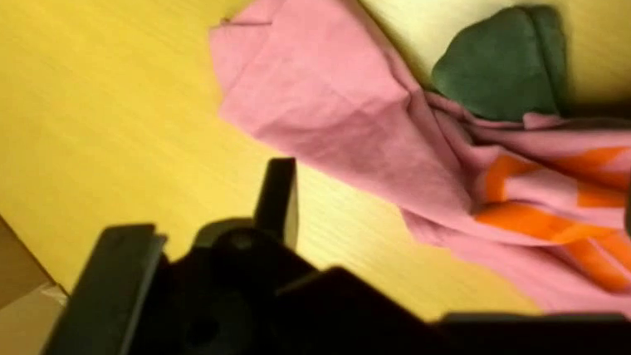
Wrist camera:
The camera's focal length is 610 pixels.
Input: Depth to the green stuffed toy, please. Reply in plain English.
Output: Looks like 14 in.
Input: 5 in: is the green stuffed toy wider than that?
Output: No
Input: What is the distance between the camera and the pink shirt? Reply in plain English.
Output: About 16 in.
